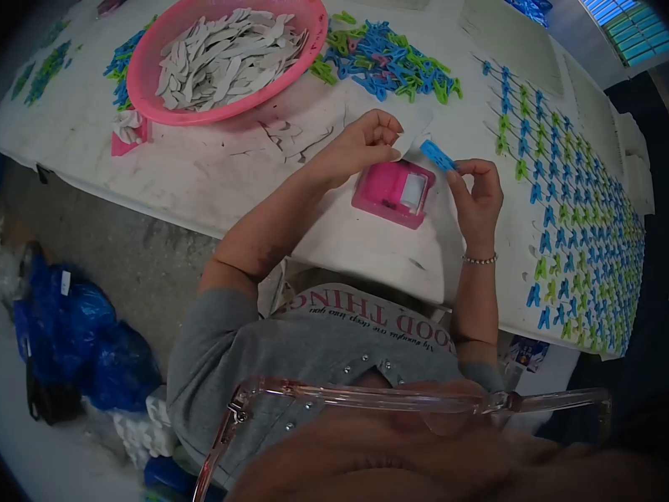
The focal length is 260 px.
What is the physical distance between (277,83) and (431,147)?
0.733 feet

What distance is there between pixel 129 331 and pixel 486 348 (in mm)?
1748

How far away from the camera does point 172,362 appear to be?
190mm

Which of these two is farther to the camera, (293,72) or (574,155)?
(574,155)

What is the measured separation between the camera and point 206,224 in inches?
15.41

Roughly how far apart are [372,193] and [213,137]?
0.29 metres

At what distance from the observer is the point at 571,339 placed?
446 mm

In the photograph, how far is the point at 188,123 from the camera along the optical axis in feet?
0.92

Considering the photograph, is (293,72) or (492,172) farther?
(293,72)

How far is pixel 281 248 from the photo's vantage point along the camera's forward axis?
14.05 inches

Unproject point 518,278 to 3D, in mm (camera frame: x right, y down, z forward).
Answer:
(383, 54, 435)

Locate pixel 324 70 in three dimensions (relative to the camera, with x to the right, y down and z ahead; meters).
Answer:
(-0.021, -0.329, 0.384)

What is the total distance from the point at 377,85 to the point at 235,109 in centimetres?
26.0

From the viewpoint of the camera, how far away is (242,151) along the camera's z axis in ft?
1.28

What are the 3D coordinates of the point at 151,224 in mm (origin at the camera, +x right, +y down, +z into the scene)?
(-1004, -150, 1142)

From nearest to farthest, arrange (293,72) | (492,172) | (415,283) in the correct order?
(492,172)
(293,72)
(415,283)

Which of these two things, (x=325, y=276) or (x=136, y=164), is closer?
(x=136, y=164)

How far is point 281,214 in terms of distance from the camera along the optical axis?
318 mm

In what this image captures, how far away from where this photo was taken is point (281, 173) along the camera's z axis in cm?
39.6

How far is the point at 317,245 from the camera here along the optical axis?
1.320 feet

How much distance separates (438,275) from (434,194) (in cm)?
13.9

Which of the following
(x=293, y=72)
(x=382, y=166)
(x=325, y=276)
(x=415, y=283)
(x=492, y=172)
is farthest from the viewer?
(x=325, y=276)

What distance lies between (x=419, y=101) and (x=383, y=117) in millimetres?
202
